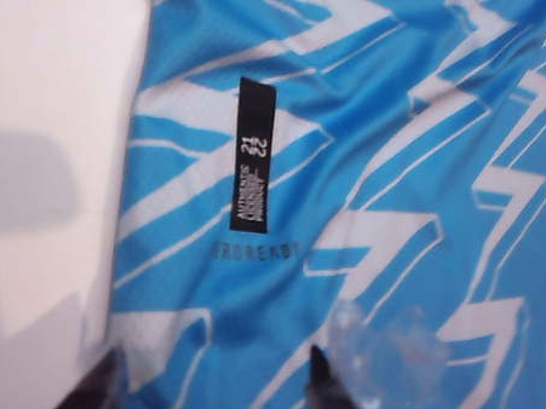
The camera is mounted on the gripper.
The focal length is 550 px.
In the gripper's forward direction, the gap from the tips to the soccer jersey at (383,124) measures 155 mm.
In the gripper's forward direction, the gap from the tips to the black label at (256,97) measures 118 mm.
The lateral move that lines the hand up with the black label at (256,97) is 3 mm to the right.
The soccer jersey at (383,124) is positioned to the gripper's right.
